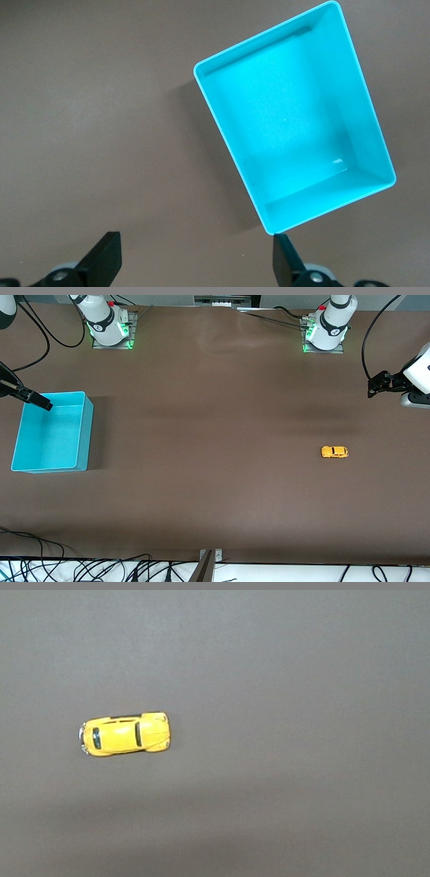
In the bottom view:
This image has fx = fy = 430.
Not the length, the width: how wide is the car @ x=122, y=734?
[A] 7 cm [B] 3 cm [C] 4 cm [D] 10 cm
C

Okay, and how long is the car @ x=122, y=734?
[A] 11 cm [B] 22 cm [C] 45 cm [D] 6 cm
A

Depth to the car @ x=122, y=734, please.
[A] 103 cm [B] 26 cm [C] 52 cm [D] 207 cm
C

